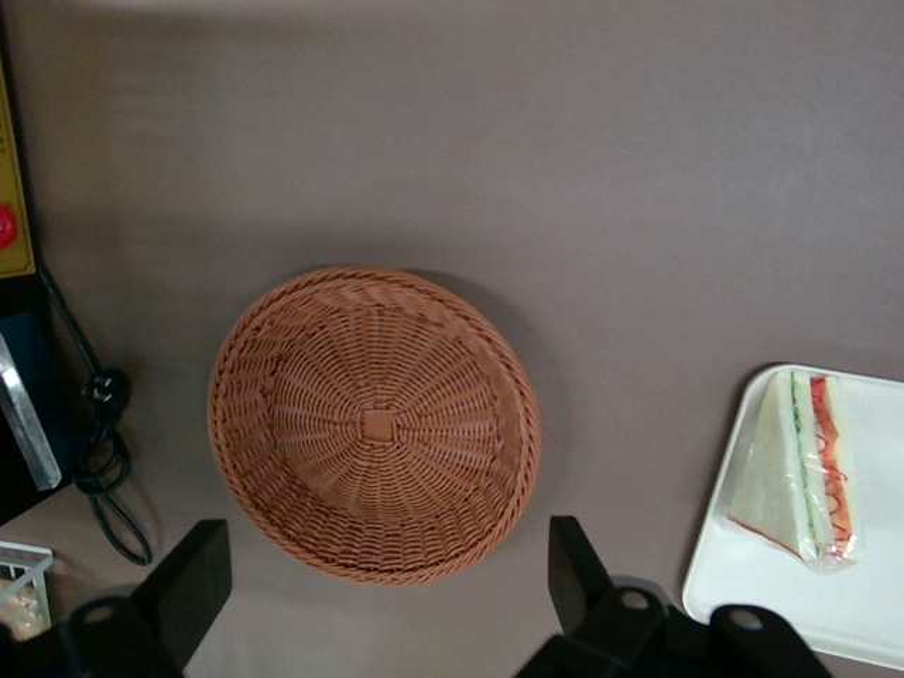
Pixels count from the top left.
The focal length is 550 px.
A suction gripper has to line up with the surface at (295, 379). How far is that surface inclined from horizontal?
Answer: Roughly 1°.
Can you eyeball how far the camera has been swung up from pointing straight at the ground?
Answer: Roughly 18°.
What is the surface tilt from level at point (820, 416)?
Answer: Roughly 52°.
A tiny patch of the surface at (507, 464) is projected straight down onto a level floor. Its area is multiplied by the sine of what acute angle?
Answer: Roughly 27°.
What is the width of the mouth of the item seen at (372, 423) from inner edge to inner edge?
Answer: Roughly 27 centimetres.
